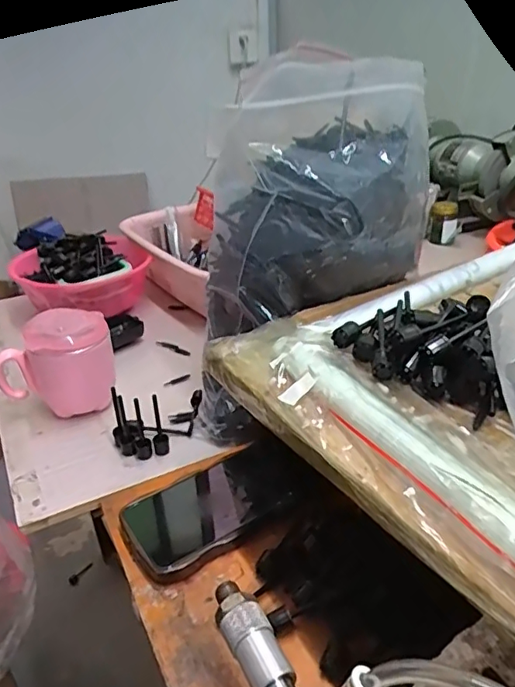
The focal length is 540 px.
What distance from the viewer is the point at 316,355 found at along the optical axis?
348 mm

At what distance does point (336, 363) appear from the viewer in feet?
1.123

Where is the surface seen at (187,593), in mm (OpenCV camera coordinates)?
(-49, 174, 375)

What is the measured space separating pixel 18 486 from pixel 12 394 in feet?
0.373

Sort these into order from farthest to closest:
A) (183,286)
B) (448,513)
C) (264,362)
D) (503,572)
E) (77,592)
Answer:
(77,592)
(183,286)
(264,362)
(448,513)
(503,572)

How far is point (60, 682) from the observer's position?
1.070m

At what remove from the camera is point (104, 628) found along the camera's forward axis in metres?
1.133

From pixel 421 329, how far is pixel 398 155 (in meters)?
0.170

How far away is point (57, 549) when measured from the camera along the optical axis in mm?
1331

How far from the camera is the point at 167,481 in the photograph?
0.467 meters

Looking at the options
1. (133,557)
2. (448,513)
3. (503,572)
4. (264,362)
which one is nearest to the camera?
(503,572)

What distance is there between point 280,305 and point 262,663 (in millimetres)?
273

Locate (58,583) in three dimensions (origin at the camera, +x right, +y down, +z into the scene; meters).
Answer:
(-0.442, 0.534, 1.201)

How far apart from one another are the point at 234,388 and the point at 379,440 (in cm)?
12.2

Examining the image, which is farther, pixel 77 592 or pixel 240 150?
pixel 77 592

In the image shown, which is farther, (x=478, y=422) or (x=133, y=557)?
(x=133, y=557)

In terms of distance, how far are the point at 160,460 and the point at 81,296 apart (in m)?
0.278

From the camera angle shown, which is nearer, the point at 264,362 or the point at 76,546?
the point at 264,362

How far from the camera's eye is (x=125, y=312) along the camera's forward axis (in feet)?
2.473

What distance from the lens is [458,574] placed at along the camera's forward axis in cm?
22.5

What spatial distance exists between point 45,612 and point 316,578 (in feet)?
3.382

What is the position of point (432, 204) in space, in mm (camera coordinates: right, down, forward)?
(314, -250, 969)

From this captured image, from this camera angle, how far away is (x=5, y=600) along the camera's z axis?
0.786m
